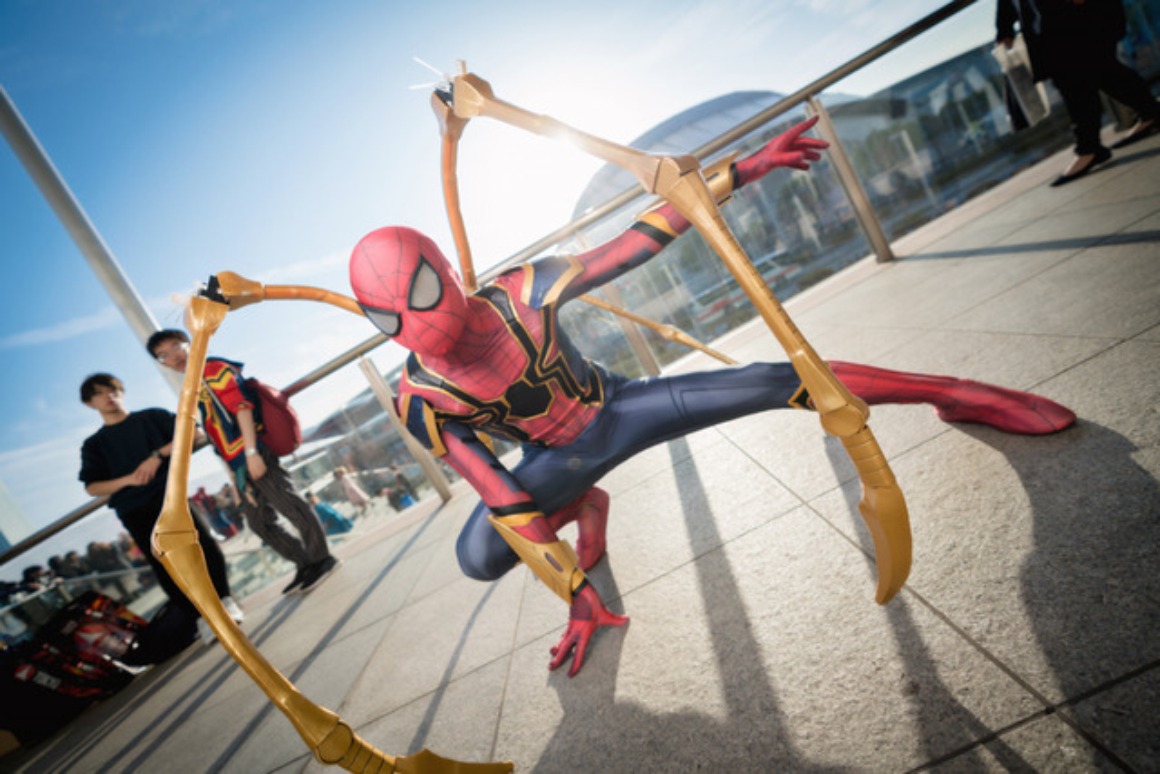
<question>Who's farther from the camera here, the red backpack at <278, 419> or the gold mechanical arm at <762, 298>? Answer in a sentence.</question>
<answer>It's the red backpack.</answer>
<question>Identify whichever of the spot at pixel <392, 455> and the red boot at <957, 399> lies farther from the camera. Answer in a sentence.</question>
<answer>The more distant is the spot at pixel <392, 455>.</answer>
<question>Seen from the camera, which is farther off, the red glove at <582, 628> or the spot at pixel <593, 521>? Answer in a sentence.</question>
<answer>The spot at pixel <593, 521> sits farther back.</answer>
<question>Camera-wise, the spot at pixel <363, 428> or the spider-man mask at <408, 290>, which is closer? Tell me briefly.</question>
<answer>The spider-man mask at <408, 290>, by the look of it.</answer>
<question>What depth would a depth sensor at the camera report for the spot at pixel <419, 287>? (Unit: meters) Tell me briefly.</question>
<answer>Close to 1.13m.</answer>
